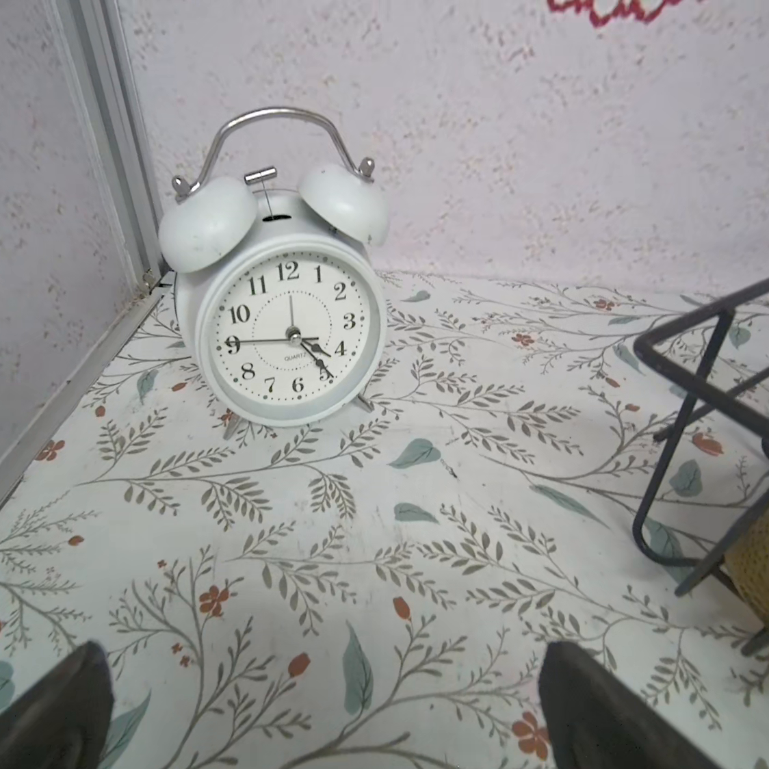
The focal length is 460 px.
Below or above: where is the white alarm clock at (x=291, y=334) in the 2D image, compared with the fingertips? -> above
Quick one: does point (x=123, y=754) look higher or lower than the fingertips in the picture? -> lower
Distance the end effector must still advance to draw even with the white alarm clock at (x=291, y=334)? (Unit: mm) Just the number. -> 163
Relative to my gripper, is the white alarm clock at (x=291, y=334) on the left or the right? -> left
